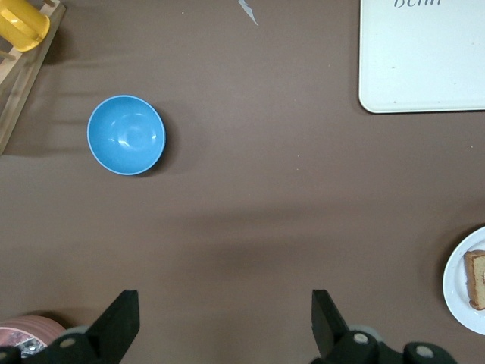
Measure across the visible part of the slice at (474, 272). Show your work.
Real size ~ 11.2 cm
Edges: (474, 250), (474, 308)
Size in pixels = 308 - 250 = 58 px
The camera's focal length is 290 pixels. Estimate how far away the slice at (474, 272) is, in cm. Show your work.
Depth = focal length * real size / size in pixels = 290 * 11.2 / 58 = 56.0 cm
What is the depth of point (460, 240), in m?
0.553
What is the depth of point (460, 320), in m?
0.548
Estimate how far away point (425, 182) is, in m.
0.541
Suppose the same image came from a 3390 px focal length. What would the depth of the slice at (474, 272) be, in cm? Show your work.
Depth = focal length * real size / size in pixels = 3390 * 11.2 / 58 = 654.6 cm
